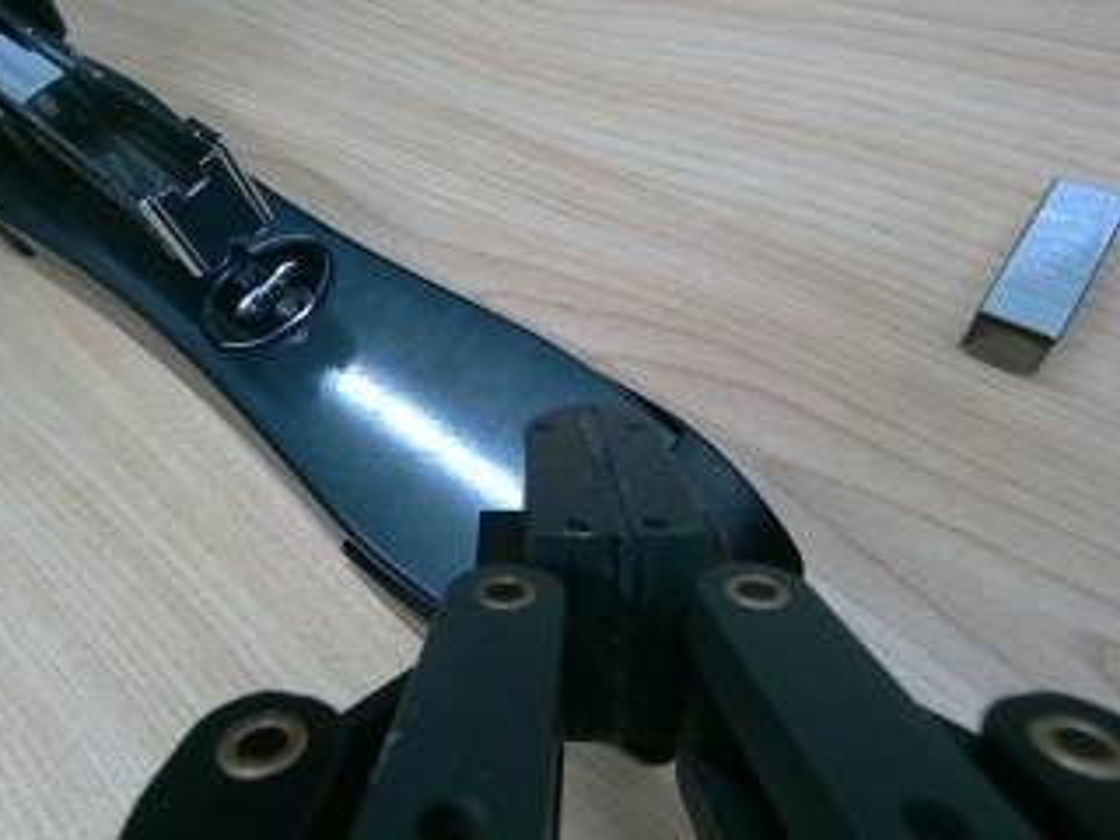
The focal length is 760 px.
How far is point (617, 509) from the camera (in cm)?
7.3
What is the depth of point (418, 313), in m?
0.144
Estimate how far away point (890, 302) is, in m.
0.140
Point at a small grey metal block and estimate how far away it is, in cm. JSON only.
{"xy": [1037, 288], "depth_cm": 12.5}
